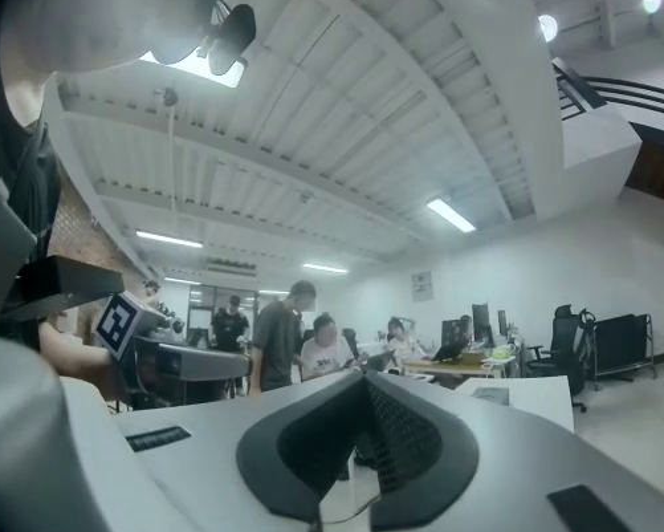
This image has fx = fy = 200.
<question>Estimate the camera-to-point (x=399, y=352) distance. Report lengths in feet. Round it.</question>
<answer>about 9ft</answer>
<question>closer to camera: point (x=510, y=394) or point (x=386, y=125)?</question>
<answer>point (x=510, y=394)</answer>
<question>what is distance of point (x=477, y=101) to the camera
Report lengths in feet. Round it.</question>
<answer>about 4ft</answer>
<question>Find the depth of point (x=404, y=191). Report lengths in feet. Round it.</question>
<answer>about 10ft</answer>
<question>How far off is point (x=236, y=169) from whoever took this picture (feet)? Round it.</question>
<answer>about 9ft</answer>
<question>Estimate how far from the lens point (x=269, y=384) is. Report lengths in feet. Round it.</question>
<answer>about 5ft</answer>
